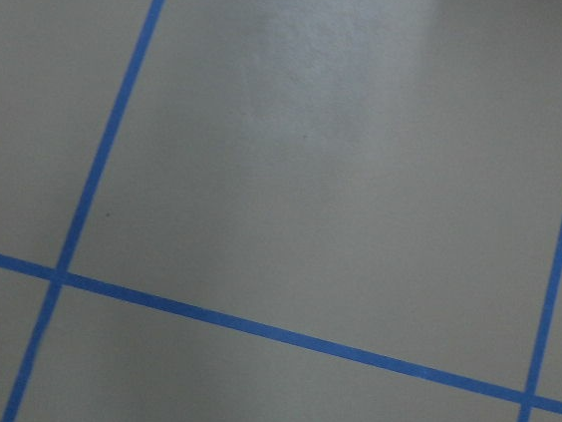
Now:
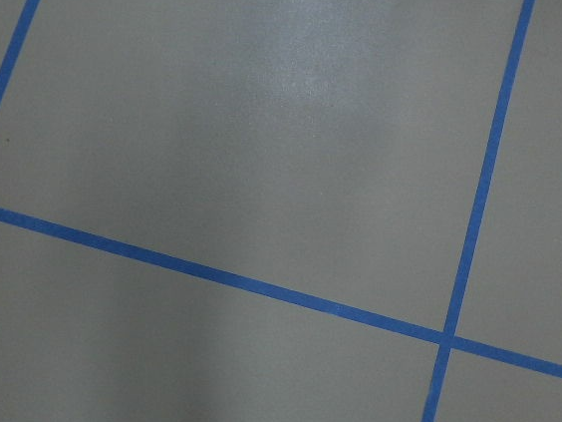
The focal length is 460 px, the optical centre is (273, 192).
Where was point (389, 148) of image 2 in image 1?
[468, 214]
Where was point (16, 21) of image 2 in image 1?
[111, 99]
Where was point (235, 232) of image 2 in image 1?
[326, 301]
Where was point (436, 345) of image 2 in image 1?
[517, 405]
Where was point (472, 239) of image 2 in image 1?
[549, 301]
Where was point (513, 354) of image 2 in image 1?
out of view
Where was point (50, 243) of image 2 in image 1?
[151, 316]
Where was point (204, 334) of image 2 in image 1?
[300, 400]
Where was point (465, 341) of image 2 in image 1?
[547, 400]
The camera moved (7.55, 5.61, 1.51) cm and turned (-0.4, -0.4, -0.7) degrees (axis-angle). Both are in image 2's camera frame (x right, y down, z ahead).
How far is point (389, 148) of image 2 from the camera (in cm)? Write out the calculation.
In image 1: (468, 214)
Lens distortion: small
With the camera's turn undone = (468, 214) rotated by (0.4, 0.4, 0.7) degrees = (471, 213)
Disparity in x = 471 - 389 = 82 px
Pixels from centre = 471 - 273 = 198 px
Depth = (focal length * move right - pixels from centre * move ahead) / disparity = (460 * 7.55 - 198 * 1.51) / 82 = (3473 - 298.98) / 82 = 3174.02 / 82 = 38.7 cm
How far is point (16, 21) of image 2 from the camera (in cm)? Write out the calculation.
In image 1: (111, 99)
Lens distortion: small
With the camera's turn undone = (111, 99) rotated by (0.4, 0.4, 0.7) degrees = (116, 94)
Disparity in x = 116 - 16 = 100 px
Pixels from centre = 116 - 273 = -157 px
Depth = (focal length * move right - pixels from centre * move ahead) / disparity = (460 * 7.55 - (-157) * 1.51) / 100 = (3473 - (-237.07)) / 100 = 3710.07 / 100 = 37.1 cm
